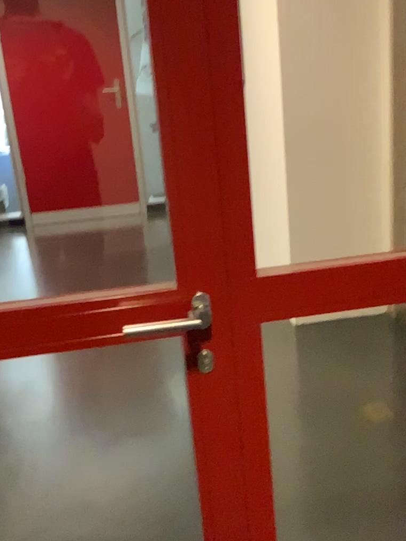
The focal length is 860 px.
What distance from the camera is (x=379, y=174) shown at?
170 inches

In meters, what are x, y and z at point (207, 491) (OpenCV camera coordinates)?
(0.01, 0.44, 1.70)

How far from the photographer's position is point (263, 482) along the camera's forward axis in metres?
1.73

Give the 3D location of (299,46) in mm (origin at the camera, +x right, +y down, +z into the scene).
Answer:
(463, -1069, 4176)

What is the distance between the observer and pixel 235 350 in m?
1.61

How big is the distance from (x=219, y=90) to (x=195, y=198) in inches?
7.3

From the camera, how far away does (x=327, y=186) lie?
431 cm

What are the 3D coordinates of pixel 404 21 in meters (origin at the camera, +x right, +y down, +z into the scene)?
(0.94, -1.16, 4.09)

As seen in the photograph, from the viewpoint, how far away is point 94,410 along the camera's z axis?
373 cm

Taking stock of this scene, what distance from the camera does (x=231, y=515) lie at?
1712 mm

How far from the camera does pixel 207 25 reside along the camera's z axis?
56.6 inches

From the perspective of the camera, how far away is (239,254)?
1.58 metres

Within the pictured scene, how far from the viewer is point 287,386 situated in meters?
3.75
